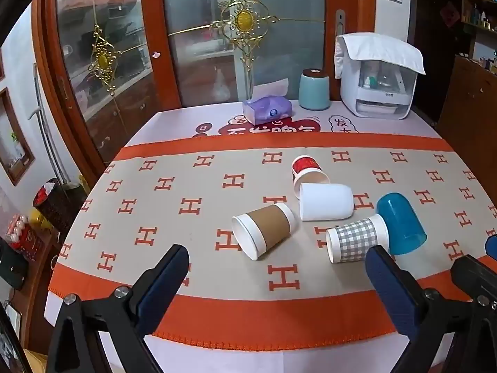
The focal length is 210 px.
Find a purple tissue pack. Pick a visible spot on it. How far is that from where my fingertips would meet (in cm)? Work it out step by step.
Where the fingertips would meet: at (274, 243), depth ≈ 13.1 cm
Purple tissue pack: at (268, 108), depth ≈ 62.1 cm
Forward = object depth − fingertip depth = 62.1 − 13.1 = 49.0 cm
Right of the fingertips ≈ -1.7 cm
Down from the fingertips ≈ -27.3 cm
Straight-line distance = √(forward² + right² + down²) = √(49.0² + (-1.7)² + (-27.3)²) = 56.1 cm
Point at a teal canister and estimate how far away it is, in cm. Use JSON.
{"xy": [315, 82], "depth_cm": 63.4}
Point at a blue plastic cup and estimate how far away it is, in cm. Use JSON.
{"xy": [407, 234], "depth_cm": 27.8}
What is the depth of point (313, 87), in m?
0.65
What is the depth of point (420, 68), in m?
0.51
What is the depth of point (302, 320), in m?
0.25
